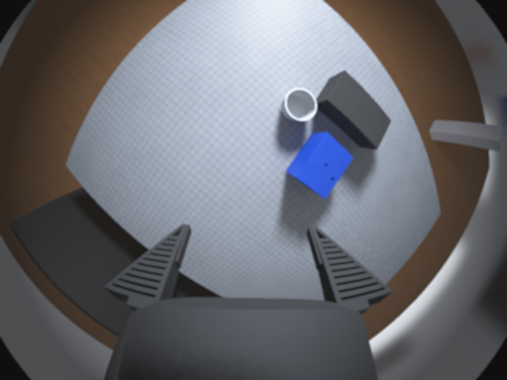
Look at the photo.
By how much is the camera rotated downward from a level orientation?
roughly 73 deg

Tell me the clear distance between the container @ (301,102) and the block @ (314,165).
roughly 3.0 centimetres

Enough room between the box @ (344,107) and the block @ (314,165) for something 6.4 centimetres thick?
no

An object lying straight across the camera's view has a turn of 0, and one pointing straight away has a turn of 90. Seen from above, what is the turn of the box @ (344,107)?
roughly 32 deg

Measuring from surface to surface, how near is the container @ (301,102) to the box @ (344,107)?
roughly 0.9 centimetres

